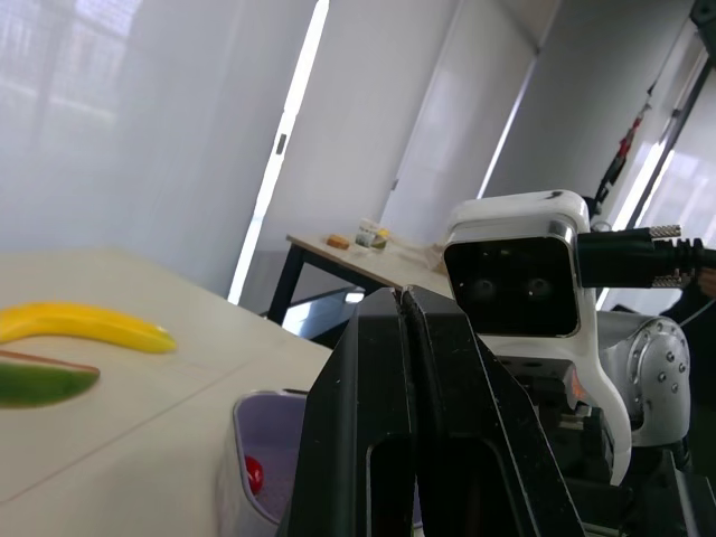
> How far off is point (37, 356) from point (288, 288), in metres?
It comes to 0.956 m.
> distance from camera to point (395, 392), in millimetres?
It's roughly 63 mm from the lens.
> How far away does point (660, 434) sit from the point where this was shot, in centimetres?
23.6 cm.
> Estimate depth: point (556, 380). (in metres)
Looks like 0.151 m.
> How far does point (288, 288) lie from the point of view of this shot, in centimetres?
135.4 cm from the camera.
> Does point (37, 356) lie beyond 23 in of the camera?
No
